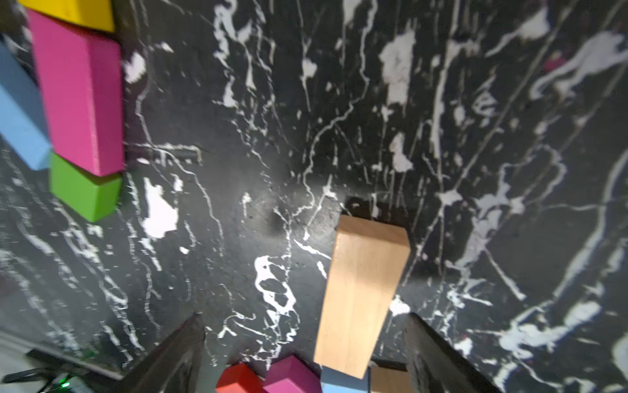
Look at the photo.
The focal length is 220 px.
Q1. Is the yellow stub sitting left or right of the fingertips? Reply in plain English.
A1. The yellow stub is positioned to the gripper's left.

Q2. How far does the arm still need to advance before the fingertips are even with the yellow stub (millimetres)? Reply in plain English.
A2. Looking down the gripper's axis, the fingertips are behind the yellow stub by 42 millimetres.

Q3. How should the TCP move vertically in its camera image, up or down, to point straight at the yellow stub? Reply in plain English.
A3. As shown by the wrist cam, the gripper reaches the yellow stub in aim by moving up.

